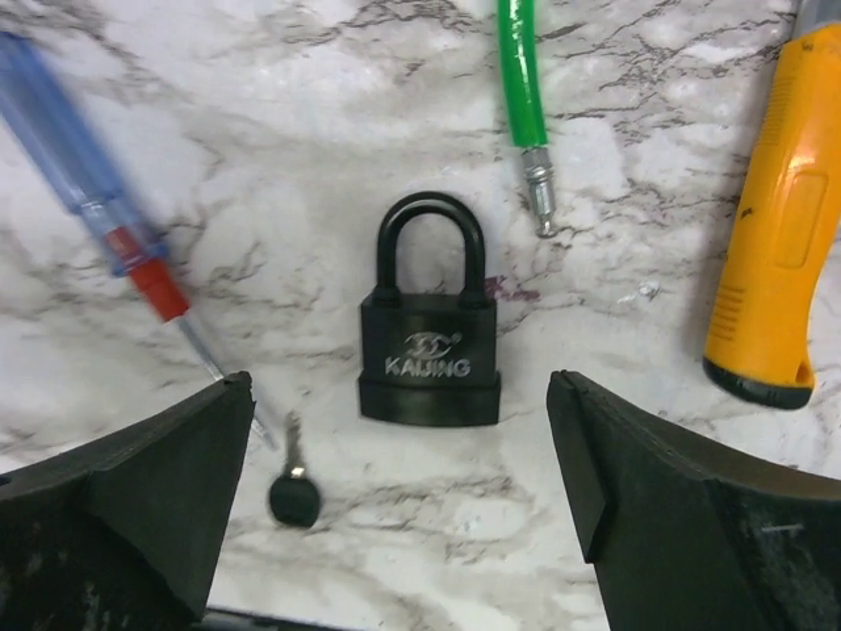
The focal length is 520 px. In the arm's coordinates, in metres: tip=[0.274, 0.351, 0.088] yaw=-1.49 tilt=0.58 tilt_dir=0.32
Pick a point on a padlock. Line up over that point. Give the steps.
Padlock: pixel (430, 375)
Going straight down, the gripper lands at: (427, 335)
Error right in the image ≈ 0.001 m
Error up in the image ≈ -0.016 m
Image right, in the arm's axes = (cos(yaw), sin(yaw)) = (cos(-1.49), sin(-1.49)) = (0.081, -0.997)
Image up, in the arm's axes = (-sin(yaw), cos(yaw)) = (0.997, 0.081)
Move = error right · image right + error up · image up = 0.001 · (0.081, -0.997) + (-0.016) · (0.997, 0.081) = (-0.016, -0.002) m
Target = tip + move = (0.274, 0.351) + (-0.016, -0.002) = (0.258, 0.349) m
Distance to move = √((-0.016)² + (-0.002)²) = 0.016 m
Lined up before moving (within 0.02 m)? 0.016 < 0.02, so yes
